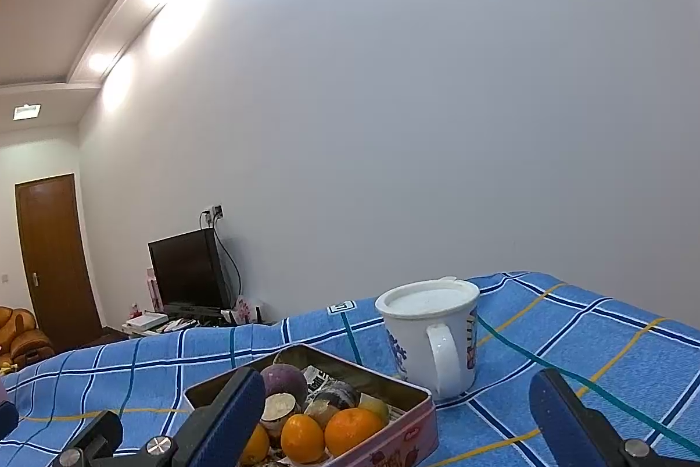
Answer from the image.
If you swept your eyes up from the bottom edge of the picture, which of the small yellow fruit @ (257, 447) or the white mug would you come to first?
the small yellow fruit
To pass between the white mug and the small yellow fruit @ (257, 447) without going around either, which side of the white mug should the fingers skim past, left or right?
left
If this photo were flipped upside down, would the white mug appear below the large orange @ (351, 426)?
yes
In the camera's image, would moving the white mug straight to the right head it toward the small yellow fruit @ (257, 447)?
no
